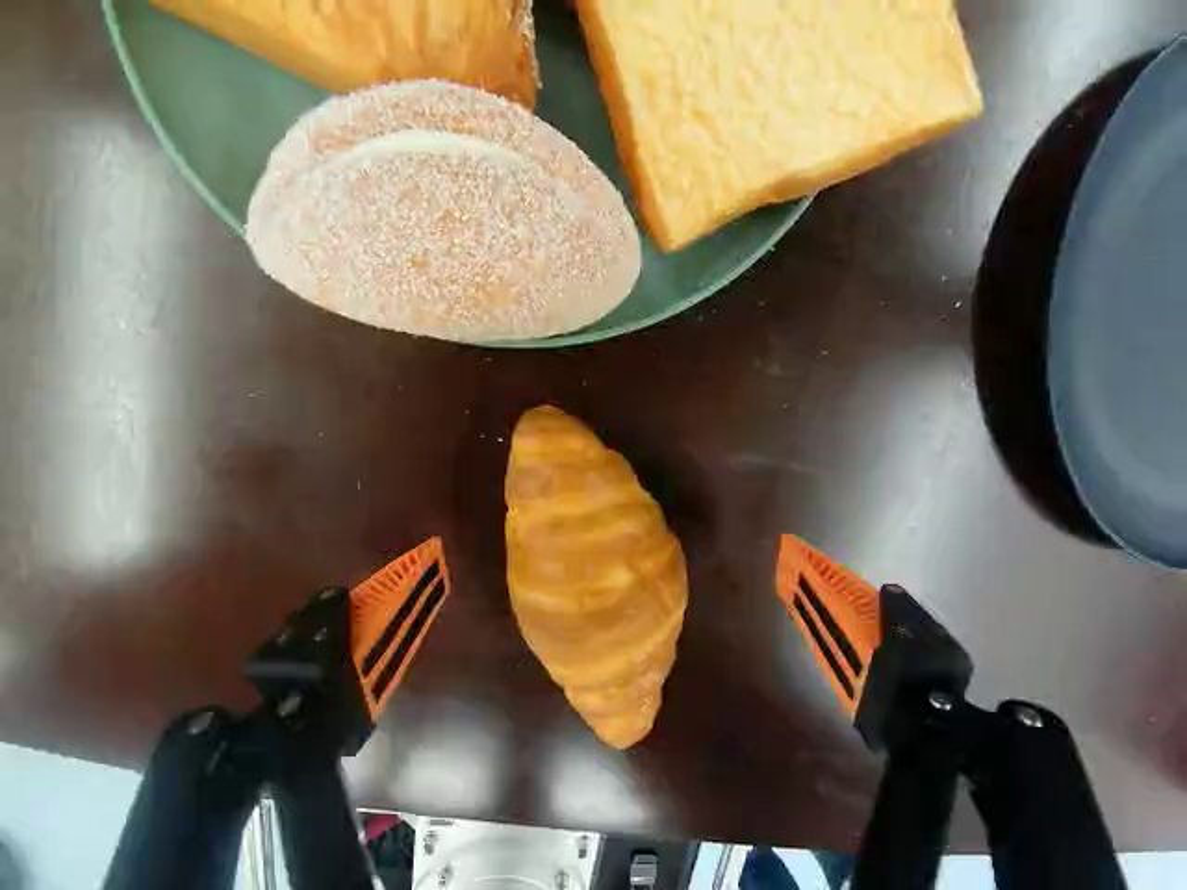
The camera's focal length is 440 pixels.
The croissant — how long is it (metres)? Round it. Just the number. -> 0.13
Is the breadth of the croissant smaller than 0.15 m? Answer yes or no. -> yes
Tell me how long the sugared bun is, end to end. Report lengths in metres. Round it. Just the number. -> 0.10
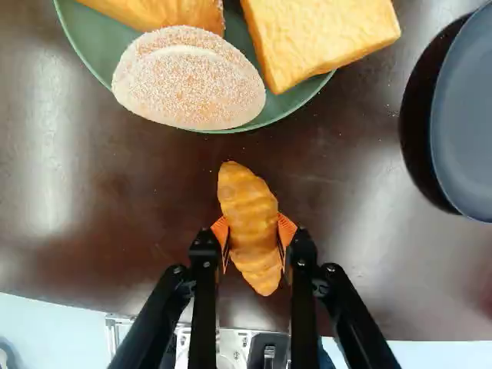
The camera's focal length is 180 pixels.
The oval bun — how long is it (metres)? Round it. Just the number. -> 0.10
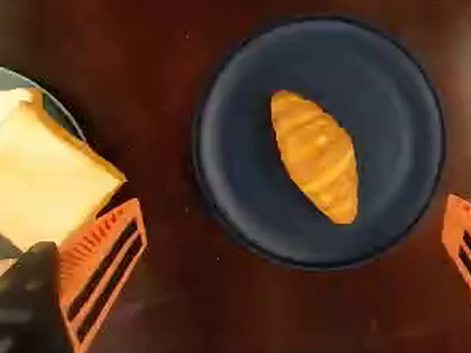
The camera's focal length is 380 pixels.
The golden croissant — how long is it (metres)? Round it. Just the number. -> 0.12
